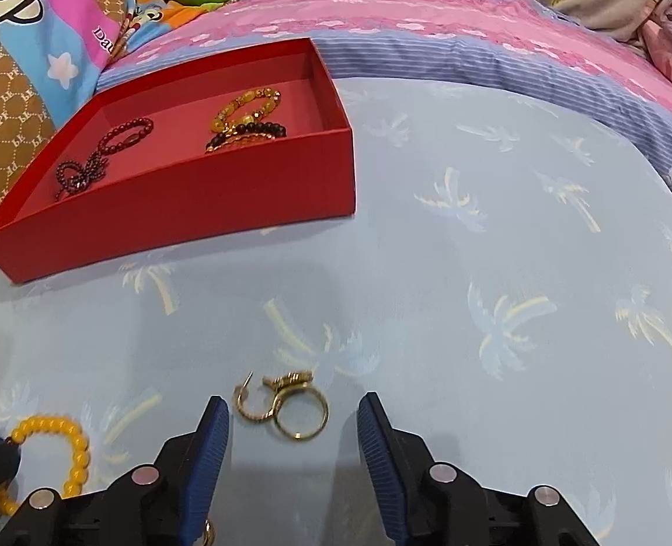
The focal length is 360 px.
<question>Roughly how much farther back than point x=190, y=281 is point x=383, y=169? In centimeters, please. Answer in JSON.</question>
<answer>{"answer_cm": 5.0}</answer>
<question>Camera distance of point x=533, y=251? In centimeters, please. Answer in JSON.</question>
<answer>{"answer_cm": 16.9}</answer>
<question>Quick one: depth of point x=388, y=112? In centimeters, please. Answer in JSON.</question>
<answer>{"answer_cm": 27.3}</answer>
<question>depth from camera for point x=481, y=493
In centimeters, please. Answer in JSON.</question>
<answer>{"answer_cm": 6.2}</answer>
